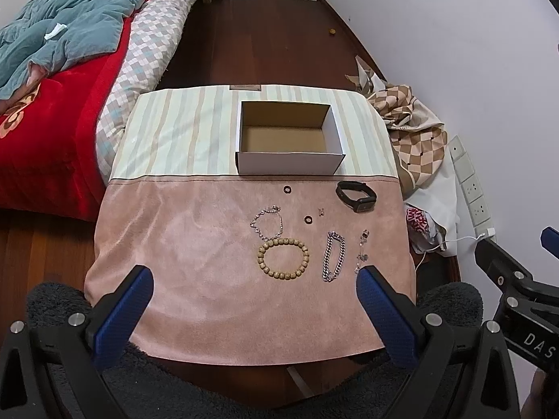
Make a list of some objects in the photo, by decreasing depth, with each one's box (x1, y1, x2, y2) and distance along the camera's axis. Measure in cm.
- brown checkered cloth: [347, 57, 448, 196], 75.7 cm
- white cardboard box: [236, 101, 345, 176], 47.2 cm

